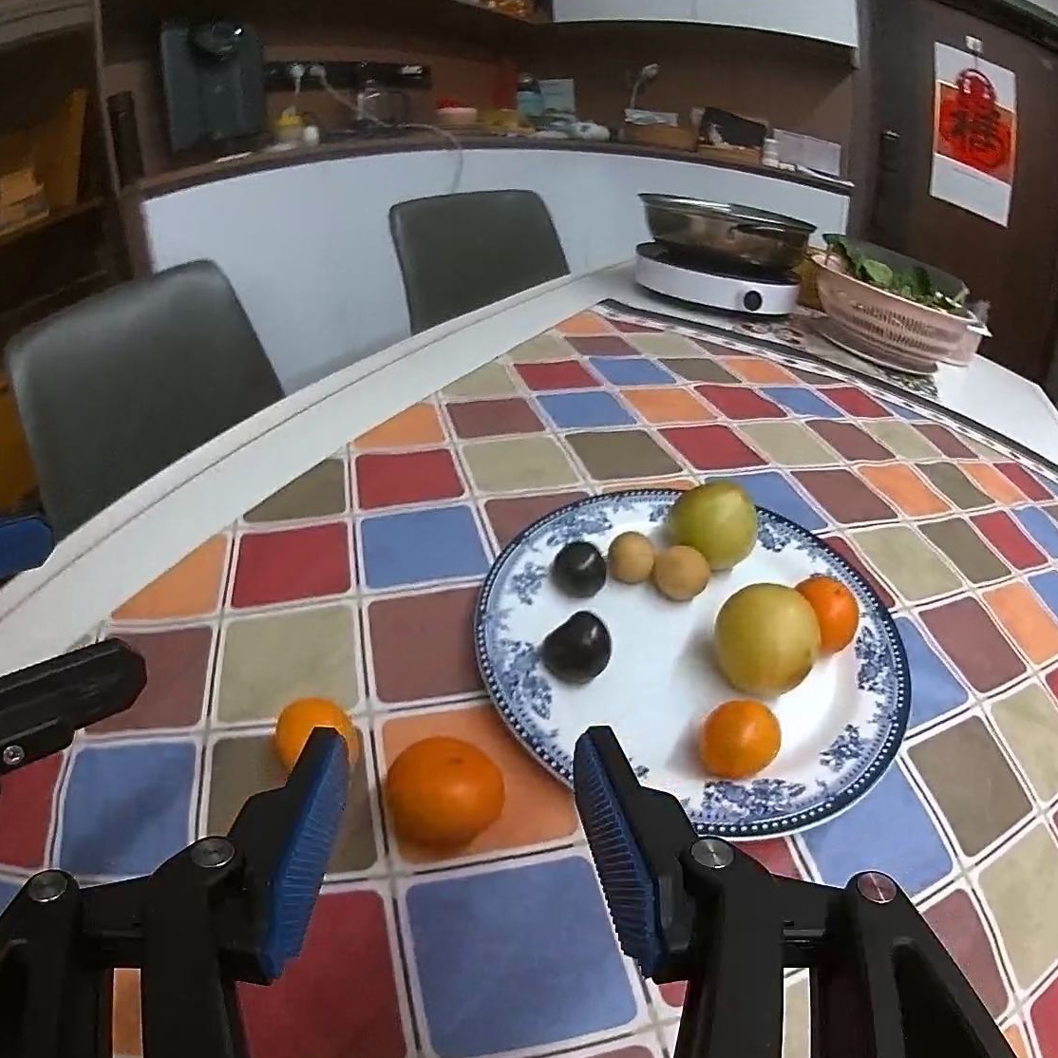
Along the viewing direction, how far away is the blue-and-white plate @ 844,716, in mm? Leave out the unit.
220

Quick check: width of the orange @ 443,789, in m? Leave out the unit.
0.042

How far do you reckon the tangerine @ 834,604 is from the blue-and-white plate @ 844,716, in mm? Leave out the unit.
53

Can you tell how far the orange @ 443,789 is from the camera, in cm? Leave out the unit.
18.8

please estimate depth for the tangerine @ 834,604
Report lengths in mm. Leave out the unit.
237

